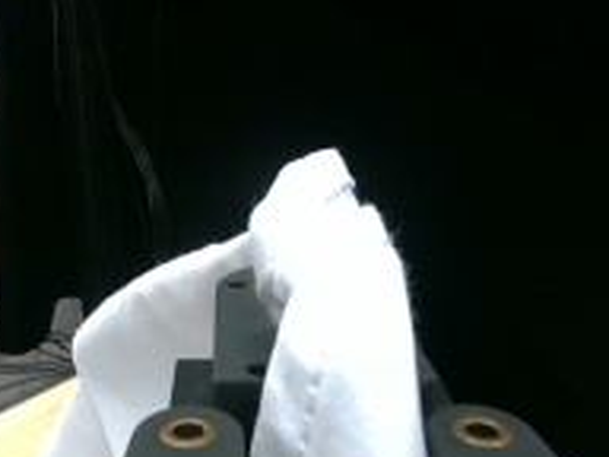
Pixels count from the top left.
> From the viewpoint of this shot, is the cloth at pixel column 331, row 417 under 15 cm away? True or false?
True.
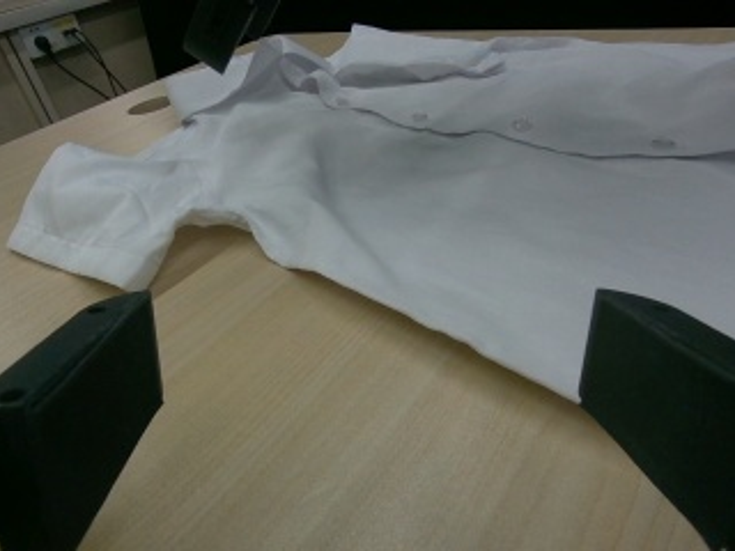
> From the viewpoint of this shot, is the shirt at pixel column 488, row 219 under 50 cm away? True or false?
True.
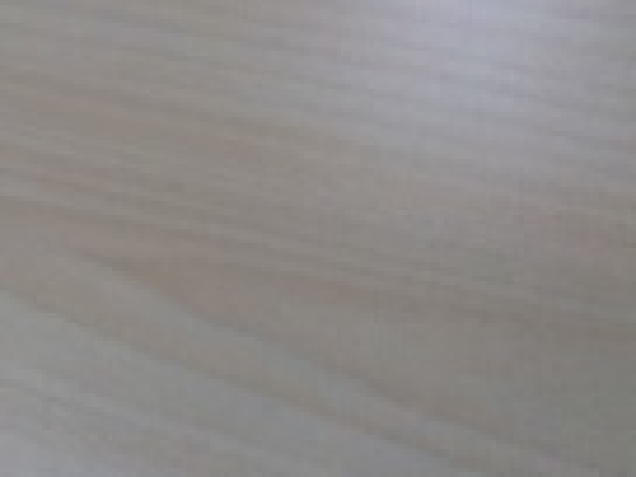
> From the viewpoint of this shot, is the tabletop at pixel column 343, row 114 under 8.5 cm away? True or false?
False.
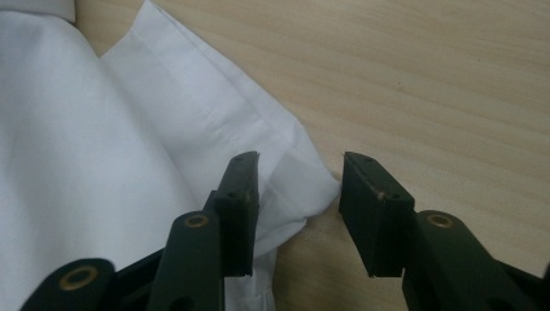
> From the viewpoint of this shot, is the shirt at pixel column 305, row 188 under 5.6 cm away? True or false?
False.
